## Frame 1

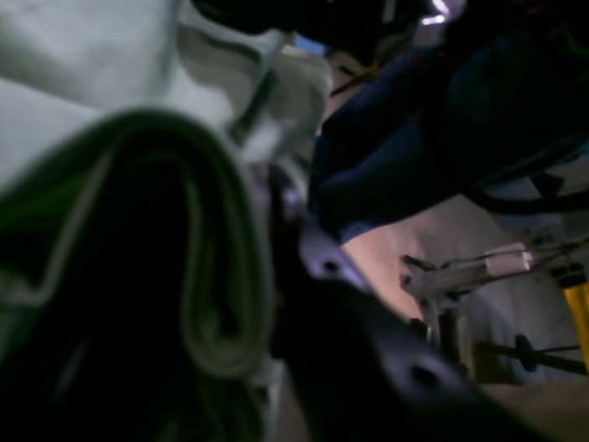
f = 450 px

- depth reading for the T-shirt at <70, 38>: 6.4 inches
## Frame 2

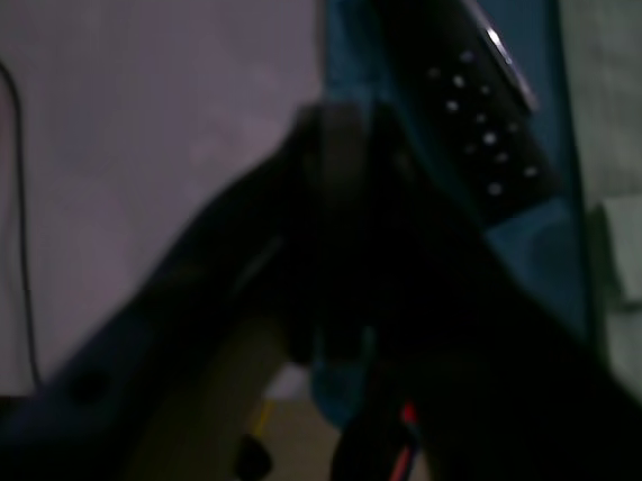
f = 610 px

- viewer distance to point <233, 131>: 14.0 inches
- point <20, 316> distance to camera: 15.7 inches
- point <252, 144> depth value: 13.8 inches
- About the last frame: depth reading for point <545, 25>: 11.9 inches
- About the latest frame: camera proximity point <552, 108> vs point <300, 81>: Point <552, 108>
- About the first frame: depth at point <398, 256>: 81.9 inches
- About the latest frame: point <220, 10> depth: 14.5 inches
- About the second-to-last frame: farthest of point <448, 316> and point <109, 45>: Point <448, 316>
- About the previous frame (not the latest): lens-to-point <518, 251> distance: 73.9 inches
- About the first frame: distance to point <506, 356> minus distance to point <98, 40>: 95.9 inches
